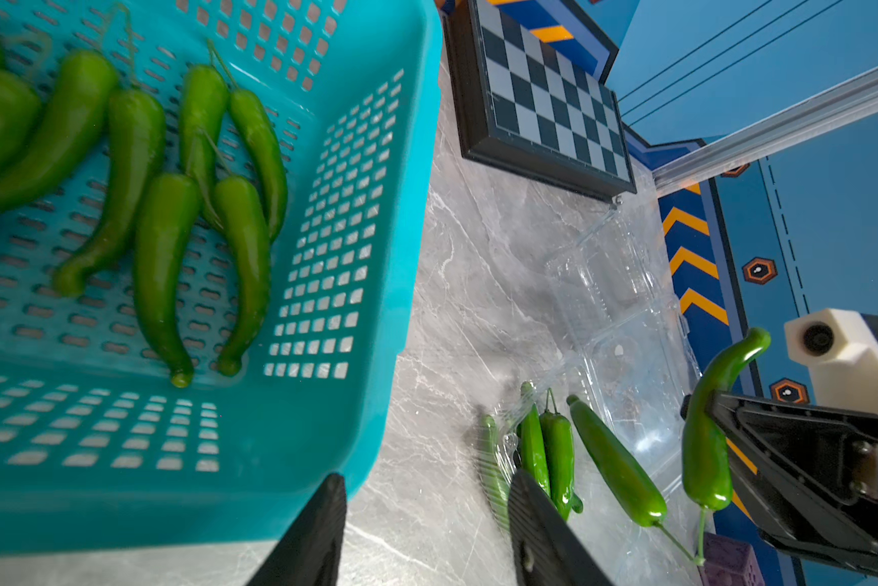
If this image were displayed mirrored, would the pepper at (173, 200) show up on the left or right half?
Right
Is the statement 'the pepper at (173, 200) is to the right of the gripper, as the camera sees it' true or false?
False
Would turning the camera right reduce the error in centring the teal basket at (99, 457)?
No
